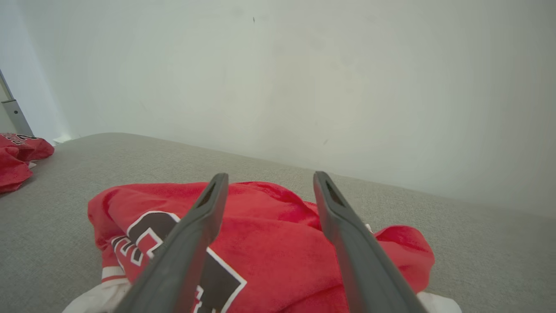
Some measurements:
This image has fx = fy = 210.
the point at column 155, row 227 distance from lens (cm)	14.8
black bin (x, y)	Not in the image.
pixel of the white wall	column 304, row 87
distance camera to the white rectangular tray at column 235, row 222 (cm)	Not in view.
